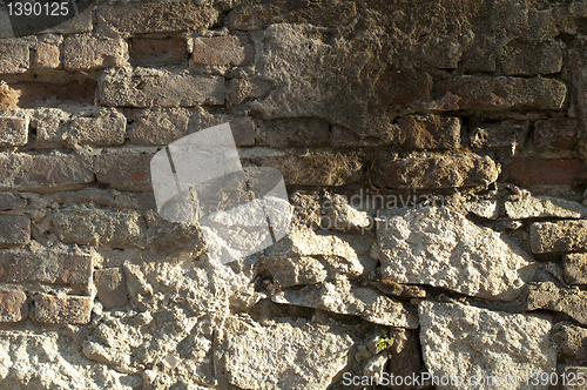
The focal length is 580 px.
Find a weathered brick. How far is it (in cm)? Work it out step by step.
Location: (501, 93)
Edges: (434, 88), (566, 94)
Size in pixels = √((566 - 434)² + (94 - 88)²) = 132 px
Physical size ≈ 24.9 cm
Distance = focal length × physical size / size in pixels = 580 × 24.9 / 132 = 109.4 cm
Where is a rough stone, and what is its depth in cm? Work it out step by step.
Location: (451, 254)
Edges: (377, 235), (532, 276)
Size in pixels = √((532 - 377)² + (276 - 235)²) = 160 px
Physical size ≈ 30.3 cm
Distance = focal length × physical size / size in pixels = 580 × 30.3 / 160 = 109.8 cm
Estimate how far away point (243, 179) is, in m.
1.091
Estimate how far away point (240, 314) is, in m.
1.091
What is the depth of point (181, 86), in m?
1.097
